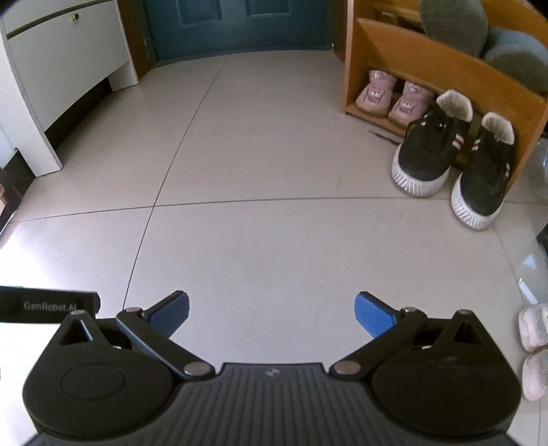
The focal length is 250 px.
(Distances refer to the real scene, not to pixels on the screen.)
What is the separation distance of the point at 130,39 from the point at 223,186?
0.938 meters

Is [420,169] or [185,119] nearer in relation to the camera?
[420,169]

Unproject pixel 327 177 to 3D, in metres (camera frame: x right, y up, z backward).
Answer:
(0.087, 0.090, -0.393)

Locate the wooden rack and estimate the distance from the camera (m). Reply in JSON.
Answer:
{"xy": [421, 62], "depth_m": 0.350}

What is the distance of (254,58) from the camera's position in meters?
0.854

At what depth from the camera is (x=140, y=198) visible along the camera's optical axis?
39.6 centimetres

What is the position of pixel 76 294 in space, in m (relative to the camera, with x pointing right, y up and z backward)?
(-0.113, -0.035, -0.112)

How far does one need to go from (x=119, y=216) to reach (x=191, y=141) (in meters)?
0.220

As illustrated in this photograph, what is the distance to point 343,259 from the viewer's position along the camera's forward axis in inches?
12.06

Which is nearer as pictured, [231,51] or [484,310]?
[484,310]

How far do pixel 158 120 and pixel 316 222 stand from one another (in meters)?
0.511

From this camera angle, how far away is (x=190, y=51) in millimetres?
929

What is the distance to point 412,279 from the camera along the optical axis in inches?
11.14

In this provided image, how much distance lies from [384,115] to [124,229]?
0.537m

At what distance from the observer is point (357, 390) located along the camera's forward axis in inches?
1.88

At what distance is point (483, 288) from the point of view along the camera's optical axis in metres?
0.262

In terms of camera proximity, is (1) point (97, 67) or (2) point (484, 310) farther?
(1) point (97, 67)

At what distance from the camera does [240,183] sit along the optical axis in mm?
396
